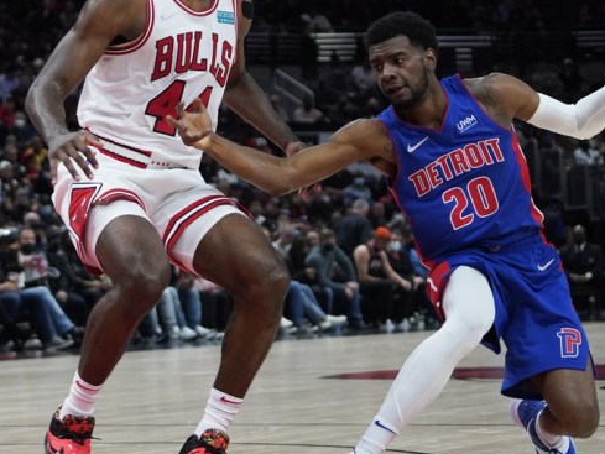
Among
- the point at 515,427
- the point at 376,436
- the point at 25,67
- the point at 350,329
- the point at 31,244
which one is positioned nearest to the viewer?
the point at 376,436

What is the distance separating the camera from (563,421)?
190 inches

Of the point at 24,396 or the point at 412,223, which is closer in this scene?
the point at 412,223

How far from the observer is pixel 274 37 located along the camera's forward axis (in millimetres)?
26496

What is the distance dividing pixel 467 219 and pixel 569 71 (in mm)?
22453

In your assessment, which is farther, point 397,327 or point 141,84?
point 397,327

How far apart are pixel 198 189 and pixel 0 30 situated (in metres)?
18.7

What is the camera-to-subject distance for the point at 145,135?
522 centimetres

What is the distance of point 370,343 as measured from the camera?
47.7 feet

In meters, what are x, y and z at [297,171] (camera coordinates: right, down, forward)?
(-0.02, -0.19, 5.00)

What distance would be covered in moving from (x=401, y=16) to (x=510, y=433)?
80.8 inches

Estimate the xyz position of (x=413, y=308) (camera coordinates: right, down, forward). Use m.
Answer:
(1.45, 1.06, 18.95)

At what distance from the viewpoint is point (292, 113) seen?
25.1 m

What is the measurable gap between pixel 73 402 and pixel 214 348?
980 cm

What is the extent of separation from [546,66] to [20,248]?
1499 cm

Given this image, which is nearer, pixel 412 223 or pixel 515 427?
pixel 412 223

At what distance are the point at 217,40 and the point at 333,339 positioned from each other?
1047 centimetres

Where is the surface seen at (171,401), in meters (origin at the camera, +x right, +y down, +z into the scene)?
(-0.76, 1.01, 8.55)

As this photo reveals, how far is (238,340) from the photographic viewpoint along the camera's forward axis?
5.06 m

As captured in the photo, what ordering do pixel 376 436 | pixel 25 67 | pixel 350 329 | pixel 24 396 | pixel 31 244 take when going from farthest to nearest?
pixel 25 67
pixel 350 329
pixel 31 244
pixel 24 396
pixel 376 436

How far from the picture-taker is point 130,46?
5196 mm

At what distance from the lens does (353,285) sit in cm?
1769

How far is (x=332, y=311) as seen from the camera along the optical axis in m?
17.7
